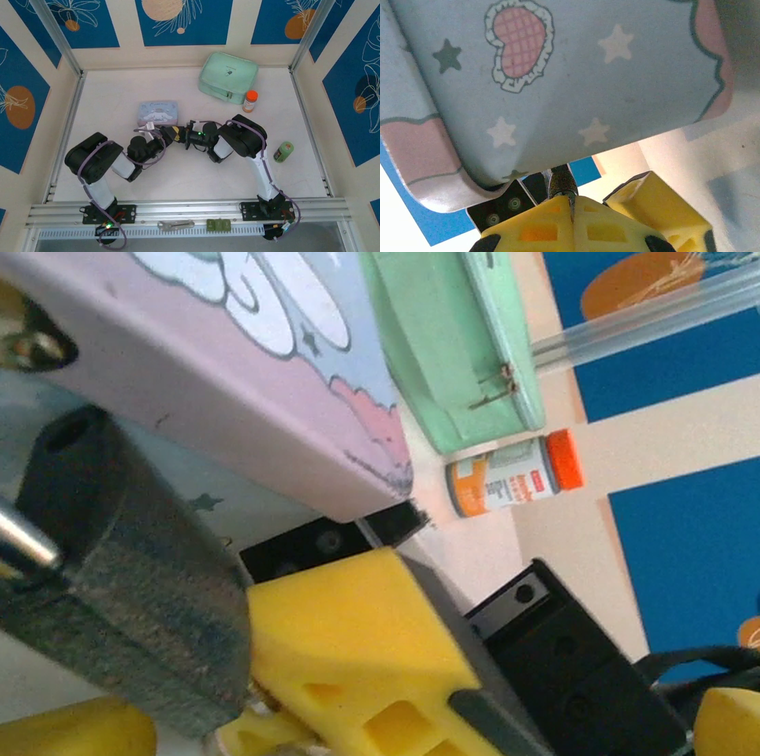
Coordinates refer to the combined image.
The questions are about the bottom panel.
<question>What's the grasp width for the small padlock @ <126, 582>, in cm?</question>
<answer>Measured across, the small padlock @ <126, 582> comes to 3.0 centimeters.</answer>
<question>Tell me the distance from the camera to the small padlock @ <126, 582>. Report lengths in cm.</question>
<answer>The distance from the camera to the small padlock @ <126, 582> is 5.1 centimeters.</answer>
